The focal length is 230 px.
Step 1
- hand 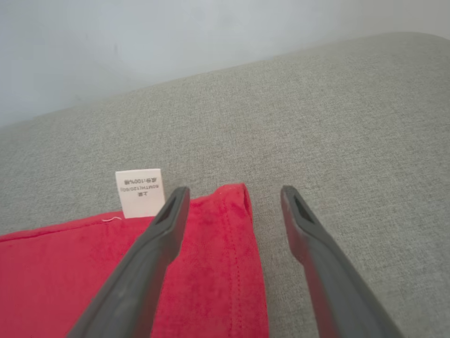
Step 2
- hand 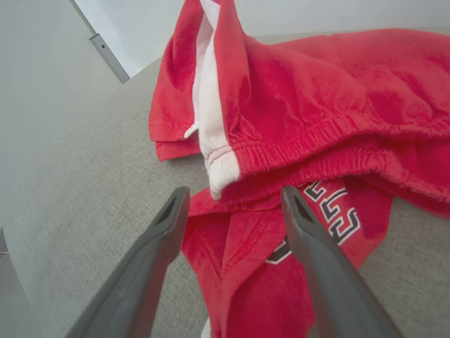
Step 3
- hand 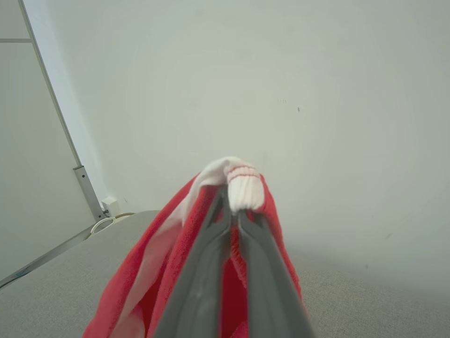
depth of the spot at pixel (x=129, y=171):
810 mm
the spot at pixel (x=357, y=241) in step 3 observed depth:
437 mm
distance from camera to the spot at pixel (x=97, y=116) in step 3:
806 mm
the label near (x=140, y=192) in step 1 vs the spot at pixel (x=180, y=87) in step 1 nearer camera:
the label near (x=140, y=192) in step 1
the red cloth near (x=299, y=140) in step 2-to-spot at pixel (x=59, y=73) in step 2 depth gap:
730 mm
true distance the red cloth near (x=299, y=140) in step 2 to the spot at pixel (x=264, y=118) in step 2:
24 mm
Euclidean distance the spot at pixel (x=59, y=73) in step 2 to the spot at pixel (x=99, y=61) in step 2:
153 mm
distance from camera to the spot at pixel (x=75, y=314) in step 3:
301 mm
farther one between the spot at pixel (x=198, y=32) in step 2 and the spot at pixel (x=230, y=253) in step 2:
the spot at pixel (x=198, y=32) in step 2
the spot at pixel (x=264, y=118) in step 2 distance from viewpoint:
131 mm
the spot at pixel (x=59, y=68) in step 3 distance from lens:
847 mm
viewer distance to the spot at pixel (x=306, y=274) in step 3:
333 mm
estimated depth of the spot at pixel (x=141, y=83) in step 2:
399 mm
